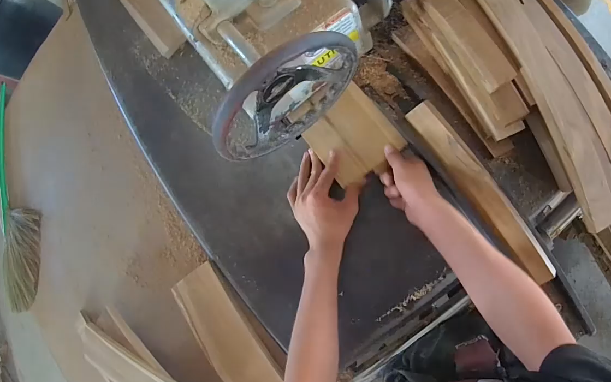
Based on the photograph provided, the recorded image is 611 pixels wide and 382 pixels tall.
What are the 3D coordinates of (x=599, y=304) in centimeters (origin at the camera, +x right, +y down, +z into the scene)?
(133.3, 49.5, 103.2)

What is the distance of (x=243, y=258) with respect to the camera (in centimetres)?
59.9

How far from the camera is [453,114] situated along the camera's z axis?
20.38 inches

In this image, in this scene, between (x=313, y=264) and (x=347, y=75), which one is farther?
(x=313, y=264)

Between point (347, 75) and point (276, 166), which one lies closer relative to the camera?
point (347, 75)

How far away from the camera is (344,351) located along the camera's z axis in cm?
54.3

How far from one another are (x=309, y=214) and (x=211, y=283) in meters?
0.243

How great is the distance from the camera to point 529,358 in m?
0.290

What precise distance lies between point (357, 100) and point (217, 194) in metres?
0.303

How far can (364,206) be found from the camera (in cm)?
57.3

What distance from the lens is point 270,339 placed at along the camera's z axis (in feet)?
1.919

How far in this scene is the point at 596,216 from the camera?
33.9 centimetres

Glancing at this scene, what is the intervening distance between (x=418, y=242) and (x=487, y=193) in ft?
0.483

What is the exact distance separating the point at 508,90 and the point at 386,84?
203 millimetres

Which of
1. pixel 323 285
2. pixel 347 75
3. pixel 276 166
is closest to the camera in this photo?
pixel 347 75

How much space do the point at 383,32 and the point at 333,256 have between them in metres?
0.412

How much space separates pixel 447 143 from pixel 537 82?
0.169 meters

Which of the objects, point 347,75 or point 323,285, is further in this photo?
point 323,285

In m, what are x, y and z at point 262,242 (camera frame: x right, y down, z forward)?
(-0.077, 0.089, 0.593)

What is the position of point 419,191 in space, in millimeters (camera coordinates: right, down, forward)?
(155, -1, 444)

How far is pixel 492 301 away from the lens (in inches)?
13.85

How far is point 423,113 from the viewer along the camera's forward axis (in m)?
0.472

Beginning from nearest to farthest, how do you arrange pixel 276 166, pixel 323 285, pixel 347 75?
pixel 347 75 → pixel 323 285 → pixel 276 166
